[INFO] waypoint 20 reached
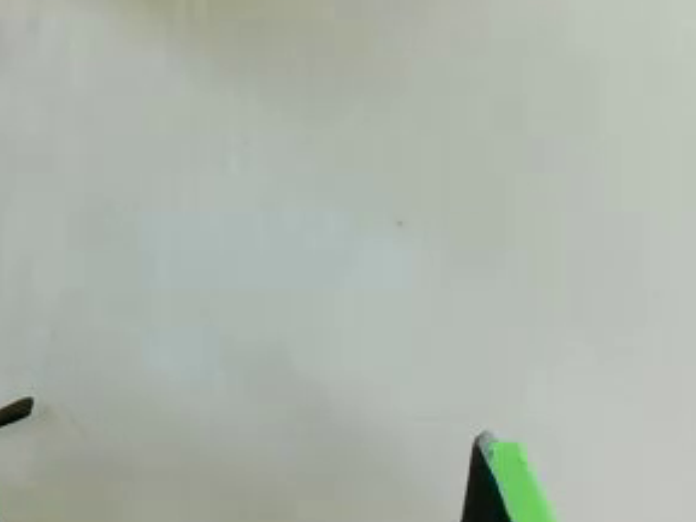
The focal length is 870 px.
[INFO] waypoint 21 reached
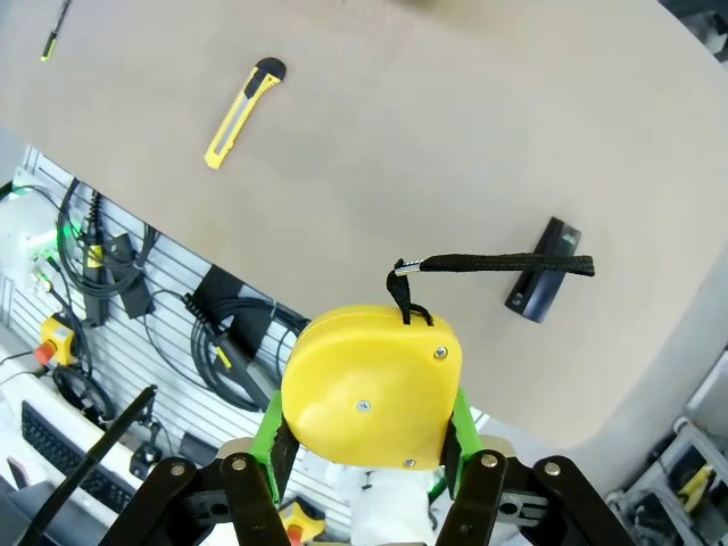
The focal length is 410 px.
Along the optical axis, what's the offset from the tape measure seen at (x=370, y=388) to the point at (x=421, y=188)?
32.5 centimetres
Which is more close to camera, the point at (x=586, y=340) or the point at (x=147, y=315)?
the point at (x=586, y=340)
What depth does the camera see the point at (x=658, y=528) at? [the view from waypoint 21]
142.9 centimetres
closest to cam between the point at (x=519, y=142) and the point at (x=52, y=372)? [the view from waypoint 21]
the point at (x=519, y=142)
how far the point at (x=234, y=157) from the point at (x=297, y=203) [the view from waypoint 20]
2.3 centimetres
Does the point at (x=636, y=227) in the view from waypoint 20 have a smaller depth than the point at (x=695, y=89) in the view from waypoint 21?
yes
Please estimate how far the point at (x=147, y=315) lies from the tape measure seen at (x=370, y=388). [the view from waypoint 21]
69.1 centimetres
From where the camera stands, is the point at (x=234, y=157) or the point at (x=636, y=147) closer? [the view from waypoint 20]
the point at (x=234, y=157)
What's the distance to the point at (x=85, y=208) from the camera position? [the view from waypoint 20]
24.6 centimetres
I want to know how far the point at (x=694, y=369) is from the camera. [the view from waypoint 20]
29.7 centimetres
